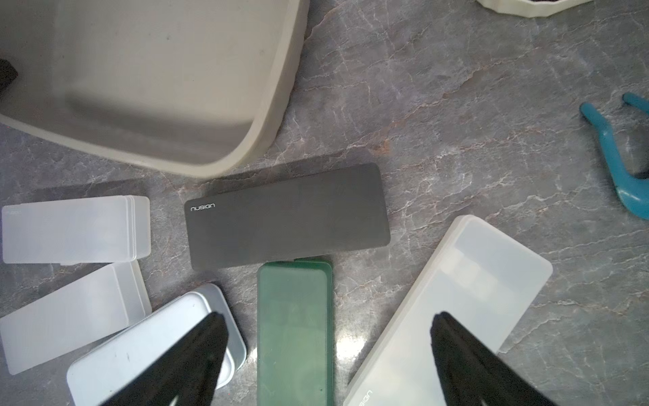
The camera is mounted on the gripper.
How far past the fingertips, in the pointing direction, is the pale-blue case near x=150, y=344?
75 mm
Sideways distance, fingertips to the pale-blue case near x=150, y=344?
173 mm left
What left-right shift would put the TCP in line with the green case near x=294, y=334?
28 mm left
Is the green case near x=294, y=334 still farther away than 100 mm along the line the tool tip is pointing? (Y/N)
N
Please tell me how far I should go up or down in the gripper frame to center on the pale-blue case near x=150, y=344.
131 mm down
